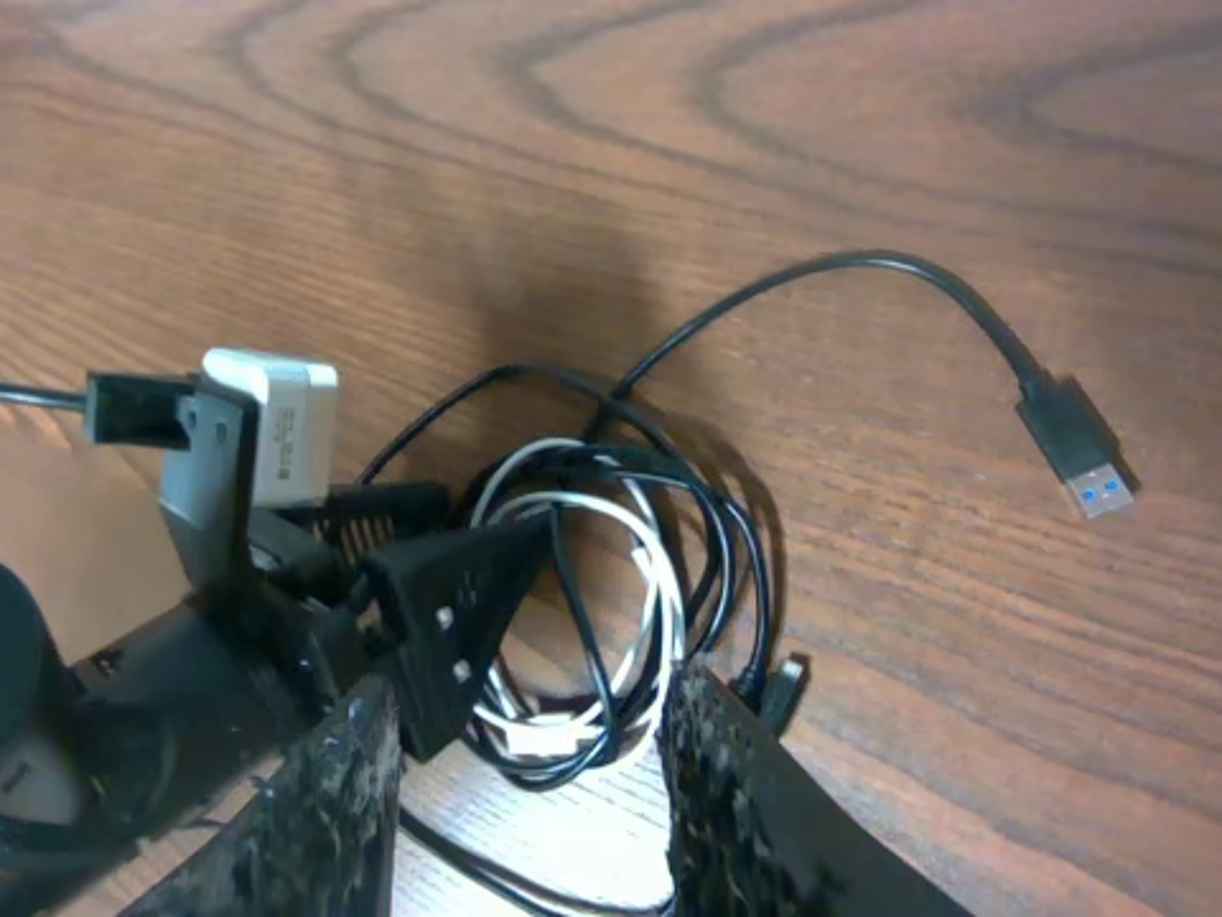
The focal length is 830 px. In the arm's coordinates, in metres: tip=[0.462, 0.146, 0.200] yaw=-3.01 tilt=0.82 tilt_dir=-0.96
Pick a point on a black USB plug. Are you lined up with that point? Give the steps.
Black USB plug: pixel (1067, 429)
Going straight down, the gripper lands at: (784, 713)
Offset right in the picture: about 0.092 m
Offset up in the picture: about 0.084 m
Picture right, in the arm's axes = (cos(yaw), sin(yaw)) = (cos(-3.01), sin(-3.01)) = (-0.991, -0.131)
Picture up, in the arm's axes = (-sin(yaw), cos(yaw)) = (0.131, -0.991)
Move = offset right * picture right + offset up * picture up = 0.092 * (-0.991, -0.131) + 0.084 * (0.131, -0.991) = (-0.080, -0.095) m
New position = tip + move = (0.462, 0.146) + (-0.080, -0.095) = (0.382, 0.051) m
Length of the move = sqrt((-0.080)^2 + (-0.095)^2) = 0.124 m
Lined up (within 0.02 m)? 0.124 >= 0.02, so no
